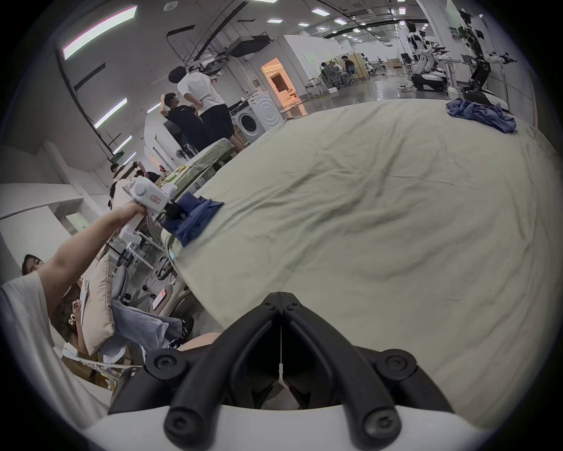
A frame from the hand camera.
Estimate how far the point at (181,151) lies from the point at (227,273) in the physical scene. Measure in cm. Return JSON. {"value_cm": 689.2}
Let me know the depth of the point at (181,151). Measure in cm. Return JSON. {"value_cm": 527.6}
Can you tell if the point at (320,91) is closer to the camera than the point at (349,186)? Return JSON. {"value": false}
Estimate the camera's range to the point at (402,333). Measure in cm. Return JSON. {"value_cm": 12.3}
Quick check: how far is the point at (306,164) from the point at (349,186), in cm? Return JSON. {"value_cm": 19.1}
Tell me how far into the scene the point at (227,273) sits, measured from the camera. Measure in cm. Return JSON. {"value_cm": 31.2}
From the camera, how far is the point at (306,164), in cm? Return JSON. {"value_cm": 46.1}
